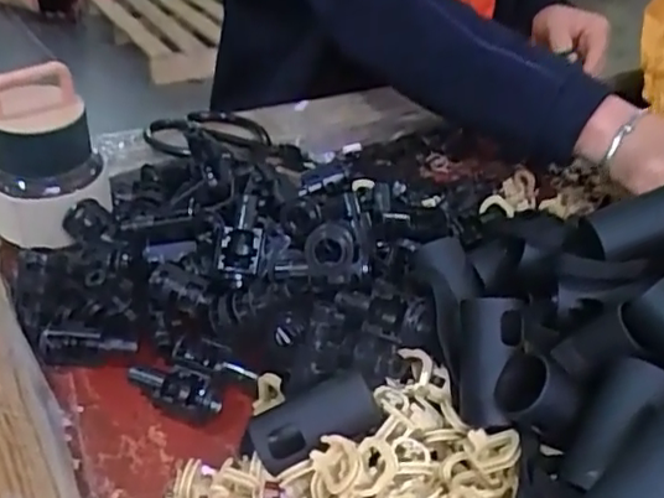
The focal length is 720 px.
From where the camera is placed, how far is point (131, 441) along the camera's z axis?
1.251 feet

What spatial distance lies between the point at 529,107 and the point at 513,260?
35.2 centimetres

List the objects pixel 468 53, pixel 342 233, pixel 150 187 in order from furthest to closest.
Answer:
pixel 468 53 > pixel 150 187 > pixel 342 233

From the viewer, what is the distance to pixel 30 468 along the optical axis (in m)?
0.34

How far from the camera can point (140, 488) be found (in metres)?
0.36

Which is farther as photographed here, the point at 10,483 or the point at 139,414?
the point at 139,414

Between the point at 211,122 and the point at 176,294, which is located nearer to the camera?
the point at 176,294

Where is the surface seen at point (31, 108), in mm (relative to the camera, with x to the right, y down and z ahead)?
(-197, -92, 476)

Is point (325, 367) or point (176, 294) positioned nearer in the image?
point (325, 367)

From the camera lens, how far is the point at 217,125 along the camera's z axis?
25.32 inches

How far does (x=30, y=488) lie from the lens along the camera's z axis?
1.101 ft

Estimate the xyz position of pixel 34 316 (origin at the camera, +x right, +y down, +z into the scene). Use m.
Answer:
(-0.178, 0.040, 0.433)

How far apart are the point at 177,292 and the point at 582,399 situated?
235 mm

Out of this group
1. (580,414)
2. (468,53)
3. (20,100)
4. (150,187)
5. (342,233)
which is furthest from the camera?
(468,53)

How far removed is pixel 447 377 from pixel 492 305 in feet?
0.19

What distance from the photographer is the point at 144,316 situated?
43.7 cm

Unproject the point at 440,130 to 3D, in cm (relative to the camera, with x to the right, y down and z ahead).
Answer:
(10.5, -11.4, 68.6)

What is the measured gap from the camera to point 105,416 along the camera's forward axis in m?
0.40

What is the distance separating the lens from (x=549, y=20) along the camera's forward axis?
0.71 metres

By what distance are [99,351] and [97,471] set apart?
8.1 cm

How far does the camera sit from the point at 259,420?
0.35 metres

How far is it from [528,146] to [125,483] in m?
0.52

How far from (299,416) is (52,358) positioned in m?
0.17
